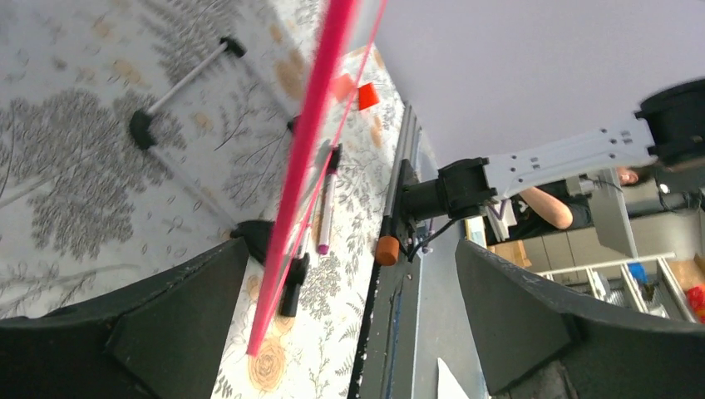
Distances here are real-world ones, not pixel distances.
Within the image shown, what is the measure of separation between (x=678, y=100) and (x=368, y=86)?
395 mm

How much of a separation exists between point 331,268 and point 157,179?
19.9cm

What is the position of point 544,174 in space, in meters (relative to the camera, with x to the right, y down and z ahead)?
(0.260, -0.040, 0.484)

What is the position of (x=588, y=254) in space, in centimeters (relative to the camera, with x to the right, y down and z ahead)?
(255.7, 56.2, 387.3)

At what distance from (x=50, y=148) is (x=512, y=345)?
22.8 centimetres

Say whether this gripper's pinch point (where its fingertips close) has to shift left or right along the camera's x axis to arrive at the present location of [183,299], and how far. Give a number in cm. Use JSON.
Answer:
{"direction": "left", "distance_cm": 4.4}

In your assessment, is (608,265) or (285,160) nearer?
(285,160)

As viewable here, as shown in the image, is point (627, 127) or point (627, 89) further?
point (627, 89)

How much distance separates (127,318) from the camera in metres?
0.074

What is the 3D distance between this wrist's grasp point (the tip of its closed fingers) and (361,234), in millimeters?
311

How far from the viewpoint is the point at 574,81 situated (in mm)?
729

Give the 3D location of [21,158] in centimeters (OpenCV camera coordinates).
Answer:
(-16.1, -2.2, 17.1)

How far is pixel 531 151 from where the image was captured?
49.5 cm

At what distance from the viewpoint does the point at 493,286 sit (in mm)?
109

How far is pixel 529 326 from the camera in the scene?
0.086 meters

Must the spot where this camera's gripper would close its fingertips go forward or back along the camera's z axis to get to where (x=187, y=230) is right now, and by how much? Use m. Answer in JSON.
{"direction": "forward", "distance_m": 0.090}

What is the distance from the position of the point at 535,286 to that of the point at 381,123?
0.560 m

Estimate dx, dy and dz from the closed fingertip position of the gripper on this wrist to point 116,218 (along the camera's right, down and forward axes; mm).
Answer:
(-133, -10, 53)

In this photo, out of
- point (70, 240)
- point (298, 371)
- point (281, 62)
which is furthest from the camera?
point (281, 62)

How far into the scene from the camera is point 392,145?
2.162 ft

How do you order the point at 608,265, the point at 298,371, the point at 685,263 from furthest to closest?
1. the point at 608,265
2. the point at 685,263
3. the point at 298,371

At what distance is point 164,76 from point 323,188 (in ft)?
0.646

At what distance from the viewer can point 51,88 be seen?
0.190 m

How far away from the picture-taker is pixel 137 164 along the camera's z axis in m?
0.221

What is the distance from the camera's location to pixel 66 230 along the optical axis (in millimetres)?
179

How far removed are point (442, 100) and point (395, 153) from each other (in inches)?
9.66

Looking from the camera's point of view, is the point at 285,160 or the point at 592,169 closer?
the point at 285,160
